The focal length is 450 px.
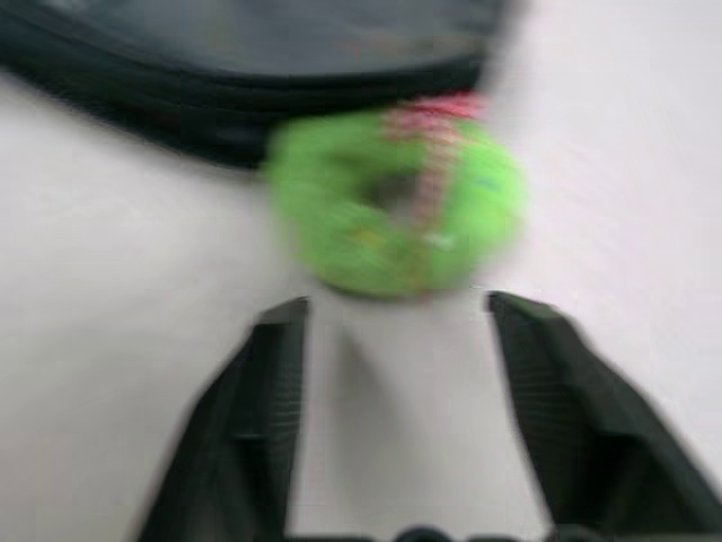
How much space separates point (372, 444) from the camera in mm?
117

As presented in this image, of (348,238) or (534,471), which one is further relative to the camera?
(348,238)

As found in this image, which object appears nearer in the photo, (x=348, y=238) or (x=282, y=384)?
(x=282, y=384)

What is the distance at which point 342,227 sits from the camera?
0.429 ft

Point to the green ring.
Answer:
(395, 215)

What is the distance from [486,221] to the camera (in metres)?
0.134

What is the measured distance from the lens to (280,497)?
7.1cm

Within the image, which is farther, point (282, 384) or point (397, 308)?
point (397, 308)

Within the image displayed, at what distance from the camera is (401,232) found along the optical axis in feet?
0.430

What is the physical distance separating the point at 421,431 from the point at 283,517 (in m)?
0.059

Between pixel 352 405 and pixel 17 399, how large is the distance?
3.29 inches

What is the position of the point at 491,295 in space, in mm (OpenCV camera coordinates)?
(32, 6, 106)

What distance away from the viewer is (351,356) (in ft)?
0.415

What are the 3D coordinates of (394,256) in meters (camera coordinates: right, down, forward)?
(0.011, -0.004, 0.130)

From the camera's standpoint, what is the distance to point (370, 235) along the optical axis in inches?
5.14

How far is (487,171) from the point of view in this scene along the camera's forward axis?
138mm

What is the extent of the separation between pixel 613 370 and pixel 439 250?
0.066 metres

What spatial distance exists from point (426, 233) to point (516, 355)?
51 mm
